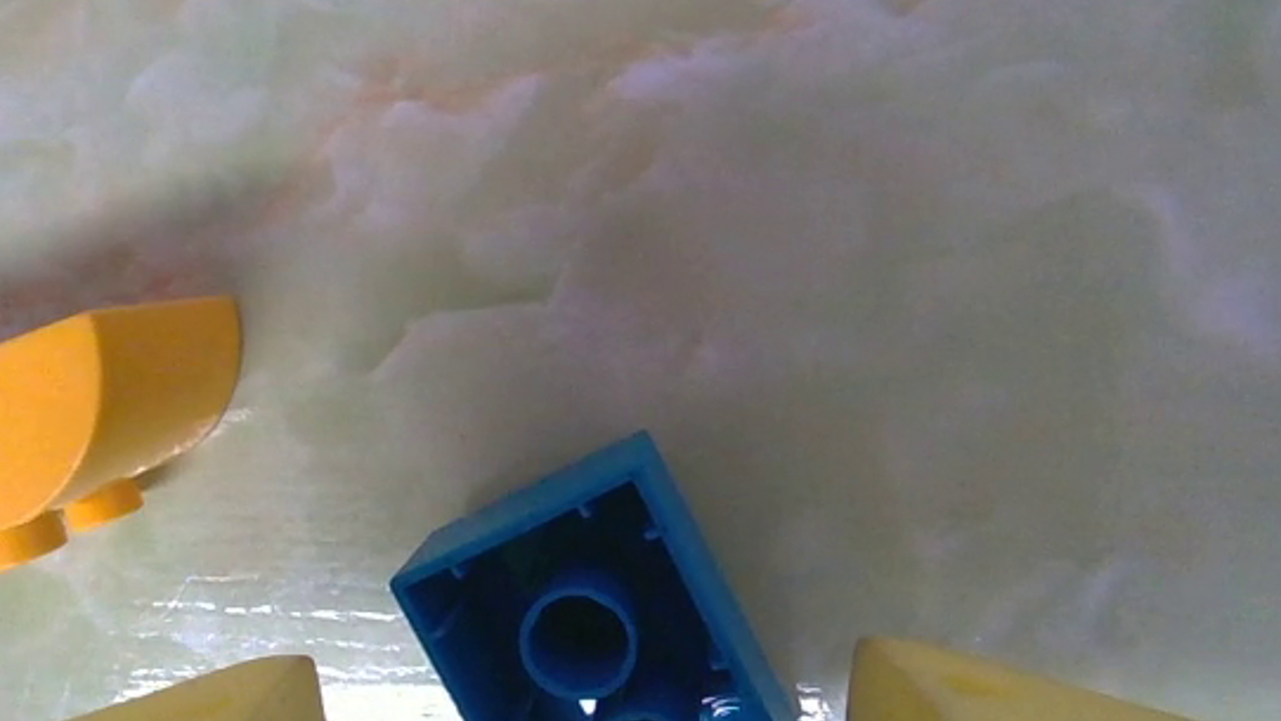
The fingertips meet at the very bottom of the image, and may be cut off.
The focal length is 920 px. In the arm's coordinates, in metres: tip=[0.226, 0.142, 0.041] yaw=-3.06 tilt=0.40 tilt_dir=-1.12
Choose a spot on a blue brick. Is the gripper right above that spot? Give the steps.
Blue brick: pixel (573, 611)
Going straight down, the gripper lands at: (602, 634)
Error right in the image ≈ -0.005 m
Error up in the image ≈ -0.001 m
Image right, in the arm's axes = (cos(yaw), sin(yaw)) = (cos(-3.06), sin(-3.06)) = (-0.997, -0.082)
Image up, in the arm's axes = (-sin(yaw), cos(yaw)) = (0.082, -0.997)
Move = error right * image right + error up * image up = -0.005 * (-0.997, -0.082) + (-0.001) * (0.082, -0.997) = (0.005, 0.001) m
Goal = tip + move = (0.226, 0.142) + (0.005, 0.001) = (0.231, 0.143) m
Length of the move = sqrt(0.005^2 + 0.001^2) = 0.005 m
Lined up (within 0.02 m)? 0.005 < 0.02, so yes
